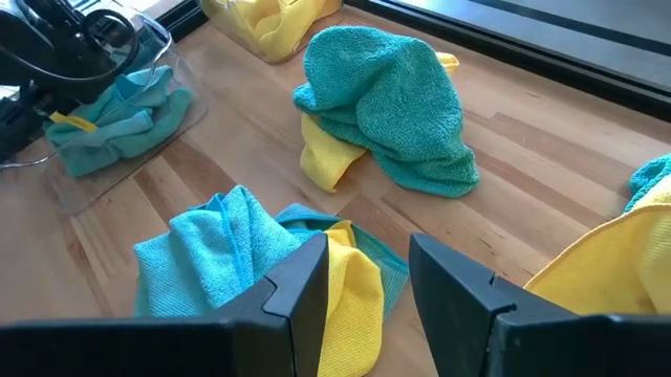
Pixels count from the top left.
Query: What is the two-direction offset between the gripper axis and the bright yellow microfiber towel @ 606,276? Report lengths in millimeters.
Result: It's 171 mm to the right and 83 mm down.
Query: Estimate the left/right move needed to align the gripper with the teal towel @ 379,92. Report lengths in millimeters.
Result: I'd say 24 mm to the right.
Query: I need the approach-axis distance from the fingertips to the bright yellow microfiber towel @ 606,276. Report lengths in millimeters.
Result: 100 mm in the pointing direction.
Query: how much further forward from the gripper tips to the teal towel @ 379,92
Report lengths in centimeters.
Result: I'd say 24.5 cm.
